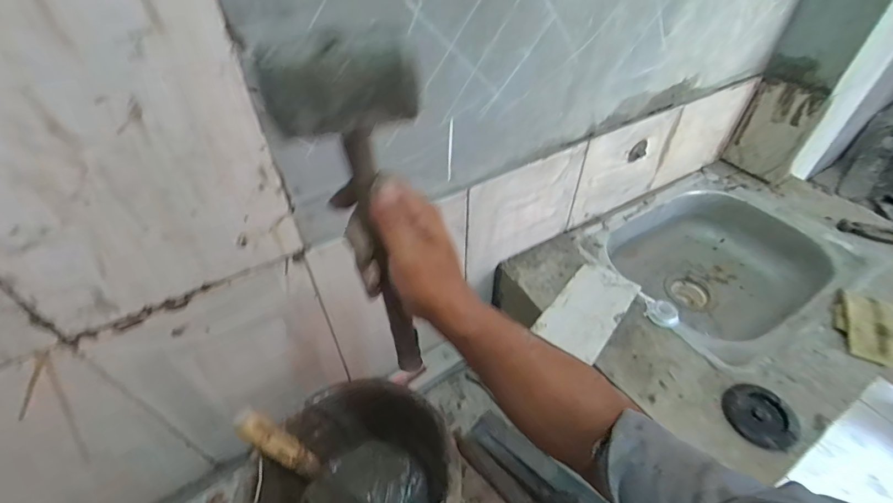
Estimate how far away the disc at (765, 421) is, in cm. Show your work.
Edges: (726, 389), (794, 444)
Actual span ≈ 12.2 cm
Span in pixels = √((794 − 726)² + (444 − 389)²) = 87 px
Focal length ≈ 410 px
Depth = focal length × actual span ÷ span in pixels = 410 × 12.2 ÷ 87 = 57.5 cm
